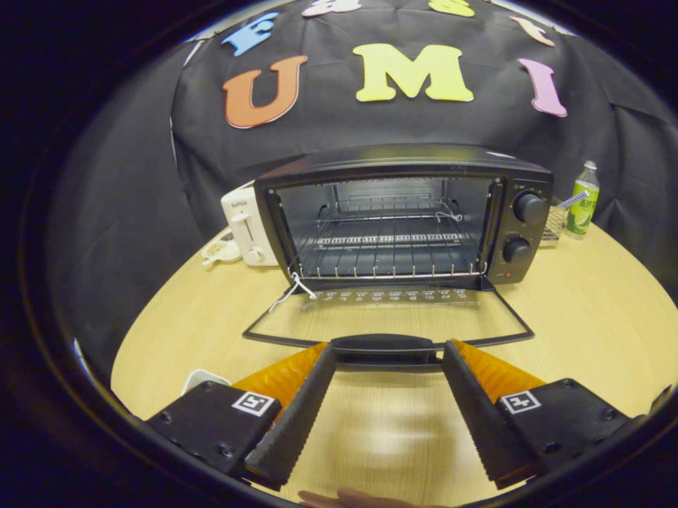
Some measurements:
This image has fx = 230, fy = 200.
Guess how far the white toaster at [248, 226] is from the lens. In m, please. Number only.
0.350

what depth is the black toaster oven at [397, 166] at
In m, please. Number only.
0.187

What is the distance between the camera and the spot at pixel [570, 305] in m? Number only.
0.172

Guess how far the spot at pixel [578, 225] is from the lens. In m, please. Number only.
0.263

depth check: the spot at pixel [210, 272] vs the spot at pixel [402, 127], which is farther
spot at pixel [402, 127]

